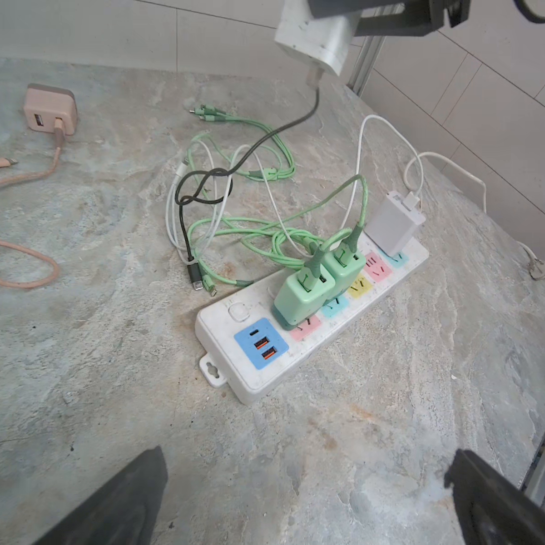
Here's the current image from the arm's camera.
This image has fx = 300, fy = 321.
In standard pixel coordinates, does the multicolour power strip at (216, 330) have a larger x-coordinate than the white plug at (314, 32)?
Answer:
no
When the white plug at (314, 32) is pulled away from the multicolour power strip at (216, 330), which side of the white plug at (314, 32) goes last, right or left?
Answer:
left
